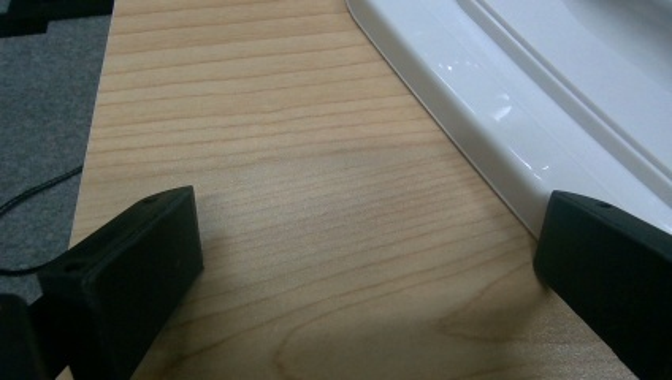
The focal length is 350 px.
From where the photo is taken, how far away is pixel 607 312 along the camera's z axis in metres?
0.066

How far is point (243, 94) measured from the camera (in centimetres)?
12.3

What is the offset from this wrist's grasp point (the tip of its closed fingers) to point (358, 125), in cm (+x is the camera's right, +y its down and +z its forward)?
(-0.2, -3.0, 0.5)

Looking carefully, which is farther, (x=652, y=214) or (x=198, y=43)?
(x=198, y=43)

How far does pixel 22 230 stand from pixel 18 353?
92.3 cm

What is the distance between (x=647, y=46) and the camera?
13.2cm

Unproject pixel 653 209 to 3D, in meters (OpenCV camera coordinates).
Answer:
(0.092, 0.006, 0.099)

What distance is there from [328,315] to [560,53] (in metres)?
0.129

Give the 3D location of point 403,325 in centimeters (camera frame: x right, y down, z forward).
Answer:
(1.8, 3.6, 9.2)

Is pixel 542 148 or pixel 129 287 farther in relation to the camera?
pixel 542 148

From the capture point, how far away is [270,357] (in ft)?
0.291

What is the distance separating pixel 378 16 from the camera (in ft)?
0.420

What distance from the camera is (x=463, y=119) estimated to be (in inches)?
4.39

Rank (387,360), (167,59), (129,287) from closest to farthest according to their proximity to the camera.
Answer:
(129,287) → (387,360) → (167,59)

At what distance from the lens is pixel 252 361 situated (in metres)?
0.088

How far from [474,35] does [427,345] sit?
11.1cm

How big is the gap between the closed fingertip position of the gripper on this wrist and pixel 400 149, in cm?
2.4

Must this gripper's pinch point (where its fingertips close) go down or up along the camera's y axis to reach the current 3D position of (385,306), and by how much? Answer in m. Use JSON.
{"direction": "down", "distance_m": 0.024}

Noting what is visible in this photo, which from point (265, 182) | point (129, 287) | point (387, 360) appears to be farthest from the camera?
point (265, 182)

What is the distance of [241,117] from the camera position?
119mm

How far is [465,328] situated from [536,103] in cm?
8.0

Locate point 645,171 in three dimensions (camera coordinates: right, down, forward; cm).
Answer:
(9.6, -0.6, 10.6)

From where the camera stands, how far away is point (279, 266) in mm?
98

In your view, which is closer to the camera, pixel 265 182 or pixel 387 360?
pixel 387 360

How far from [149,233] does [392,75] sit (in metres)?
0.097

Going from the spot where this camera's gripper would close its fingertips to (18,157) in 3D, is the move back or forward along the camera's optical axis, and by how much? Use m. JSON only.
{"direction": "forward", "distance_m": 0.684}

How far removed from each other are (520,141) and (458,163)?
0.063 ft
